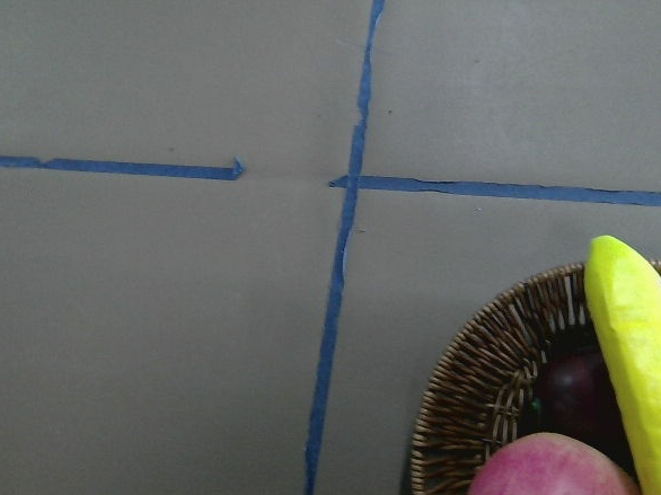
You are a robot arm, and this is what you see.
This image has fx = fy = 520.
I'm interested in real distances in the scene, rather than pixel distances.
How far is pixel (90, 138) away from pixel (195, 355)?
0.209 meters
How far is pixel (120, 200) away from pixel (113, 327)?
0.102 meters
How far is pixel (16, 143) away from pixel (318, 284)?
0.298 meters
